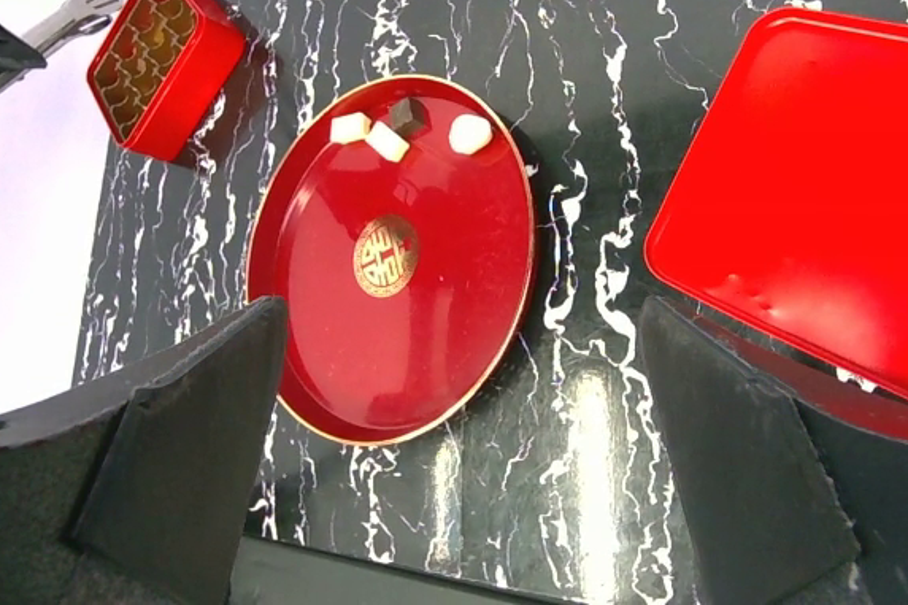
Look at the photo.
<question>Reading the camera's view from left to right, is the gripper reached before the gold emblem?</question>
<answer>no</answer>
<question>If a robot sorting these two by position mixed up its rule and ordered them right-to-left instead of left-to-right, which comes first, the gold emblem or the red lid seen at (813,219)?</question>
<answer>the red lid</answer>
<question>Suppose a fan blew on the red lid from the side that faces the centre of the picture. Which way would it get pushed, left or right?</question>
<answer>right</answer>
